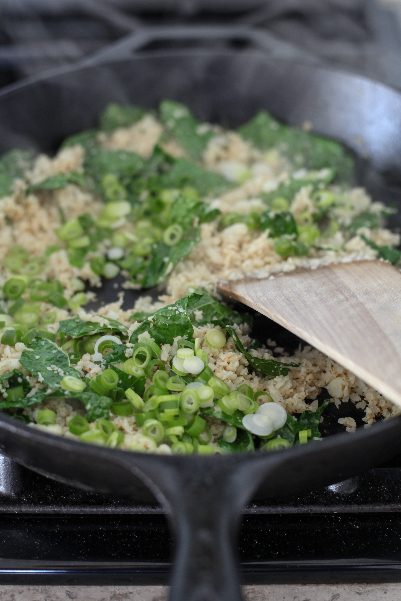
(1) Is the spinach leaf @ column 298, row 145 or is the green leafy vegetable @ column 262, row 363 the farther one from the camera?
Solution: the spinach leaf
